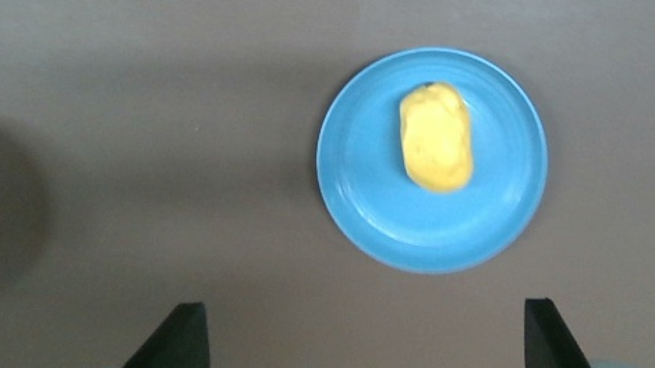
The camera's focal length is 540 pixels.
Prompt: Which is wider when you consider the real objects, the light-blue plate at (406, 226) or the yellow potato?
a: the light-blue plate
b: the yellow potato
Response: a

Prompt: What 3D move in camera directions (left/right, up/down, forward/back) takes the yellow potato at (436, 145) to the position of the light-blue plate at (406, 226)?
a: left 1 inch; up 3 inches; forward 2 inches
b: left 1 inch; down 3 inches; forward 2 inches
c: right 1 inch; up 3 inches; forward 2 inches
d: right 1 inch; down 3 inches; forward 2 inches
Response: b

